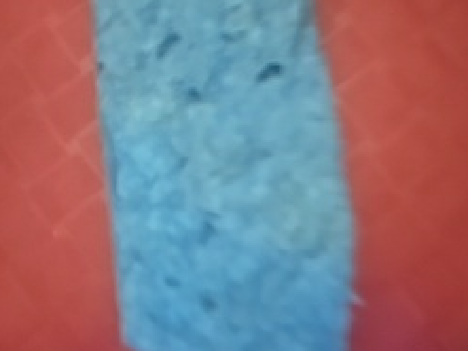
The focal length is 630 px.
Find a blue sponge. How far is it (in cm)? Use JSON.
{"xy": [232, 215], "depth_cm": 6.3}
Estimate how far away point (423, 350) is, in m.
0.083
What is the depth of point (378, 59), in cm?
8.5
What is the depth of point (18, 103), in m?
0.083
